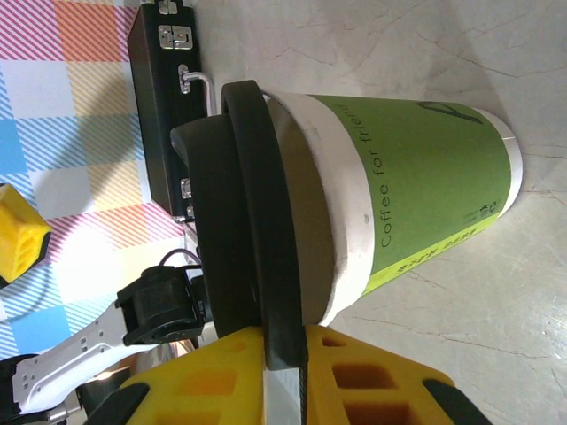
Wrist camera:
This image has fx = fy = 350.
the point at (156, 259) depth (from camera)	0.741 m
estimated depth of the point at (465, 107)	0.143 m
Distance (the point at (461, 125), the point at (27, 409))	0.564 m
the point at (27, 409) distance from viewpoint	0.433 m
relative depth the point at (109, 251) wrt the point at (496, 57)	0.532 m
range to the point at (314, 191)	0.086 m
